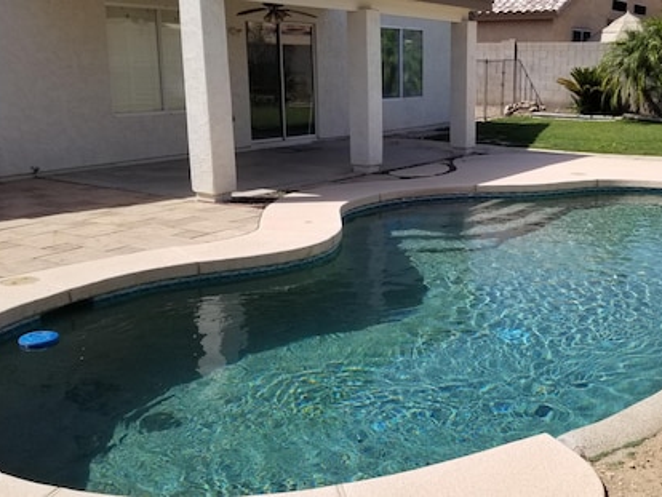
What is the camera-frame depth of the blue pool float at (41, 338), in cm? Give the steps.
Edges: (17, 343), (59, 335)
True size across the line of sight ≈ 33.8 cm
Apparent size = √((59 - 17)² + (343 - 335)²) = 43 px
Focal length ≈ 770 px
Depth = focal length × true size / apparent size = 770 × 33.8 / 43 = 605.3 cm
